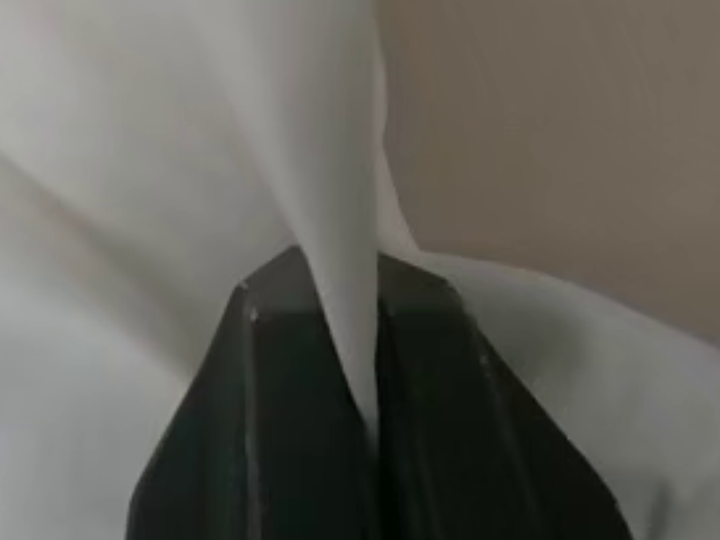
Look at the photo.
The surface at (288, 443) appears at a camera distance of 65 millimeters.
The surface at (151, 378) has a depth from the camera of 91 millimeters.
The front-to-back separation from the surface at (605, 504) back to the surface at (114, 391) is 23 millimeters.
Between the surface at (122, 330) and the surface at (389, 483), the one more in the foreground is the surface at (389, 483).
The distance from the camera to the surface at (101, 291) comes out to 90 millimeters.
